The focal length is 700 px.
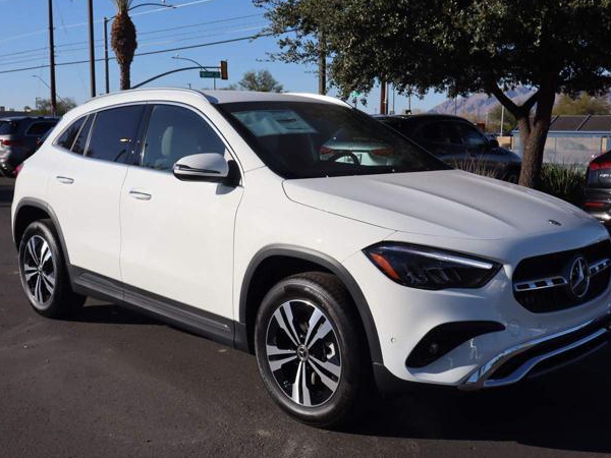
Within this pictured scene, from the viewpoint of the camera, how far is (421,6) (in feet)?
33.5

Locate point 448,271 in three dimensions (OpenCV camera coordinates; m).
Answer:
(0.63, 0.19, 3.08)

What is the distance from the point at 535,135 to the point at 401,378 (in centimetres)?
1013

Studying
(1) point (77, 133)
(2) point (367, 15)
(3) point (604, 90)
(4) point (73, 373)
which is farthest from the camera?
(3) point (604, 90)

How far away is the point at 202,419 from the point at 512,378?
1661 mm

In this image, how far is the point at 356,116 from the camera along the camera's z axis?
16.5 ft

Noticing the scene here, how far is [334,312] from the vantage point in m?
3.27

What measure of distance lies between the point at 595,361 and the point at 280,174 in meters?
2.48

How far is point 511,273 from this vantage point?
10.1 feet

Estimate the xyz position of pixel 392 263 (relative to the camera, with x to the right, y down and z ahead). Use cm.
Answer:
(39, 15, 311)

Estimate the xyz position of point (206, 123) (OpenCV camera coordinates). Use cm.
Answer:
(-60, -64, 422)

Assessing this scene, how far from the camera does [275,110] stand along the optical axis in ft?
14.7

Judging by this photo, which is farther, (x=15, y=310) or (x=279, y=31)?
(x=279, y=31)

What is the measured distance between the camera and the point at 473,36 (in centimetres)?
998

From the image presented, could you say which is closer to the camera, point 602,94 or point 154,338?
point 154,338

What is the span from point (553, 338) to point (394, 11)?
798 centimetres

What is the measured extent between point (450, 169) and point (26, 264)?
11.5ft

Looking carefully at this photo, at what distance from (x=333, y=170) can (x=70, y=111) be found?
2.62m

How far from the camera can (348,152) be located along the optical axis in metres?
4.45

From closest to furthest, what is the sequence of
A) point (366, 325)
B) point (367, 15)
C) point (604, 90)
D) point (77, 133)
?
point (366, 325) < point (77, 133) < point (367, 15) < point (604, 90)

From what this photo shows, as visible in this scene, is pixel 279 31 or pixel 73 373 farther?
pixel 279 31

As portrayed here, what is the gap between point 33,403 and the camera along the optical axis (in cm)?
402

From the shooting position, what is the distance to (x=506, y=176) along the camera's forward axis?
13135 mm
